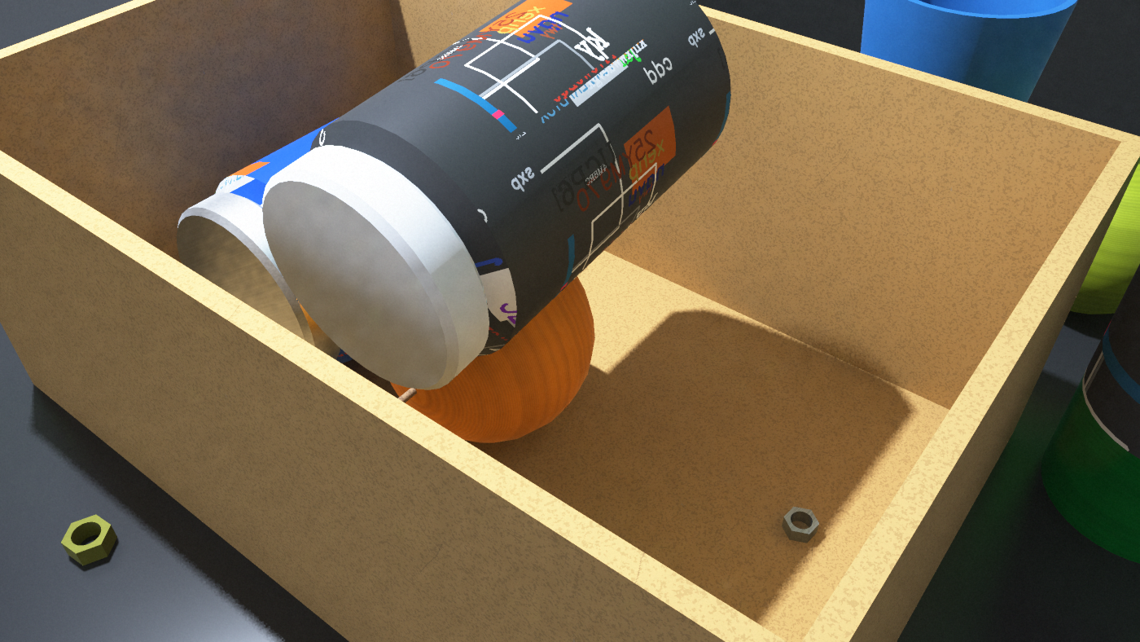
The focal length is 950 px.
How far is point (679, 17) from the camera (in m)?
0.27
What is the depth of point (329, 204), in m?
0.21
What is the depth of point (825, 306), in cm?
35.3
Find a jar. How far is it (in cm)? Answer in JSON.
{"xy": [493, 178], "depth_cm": 21.9}
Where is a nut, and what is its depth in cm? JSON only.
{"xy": [802, 517], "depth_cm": 30.5}
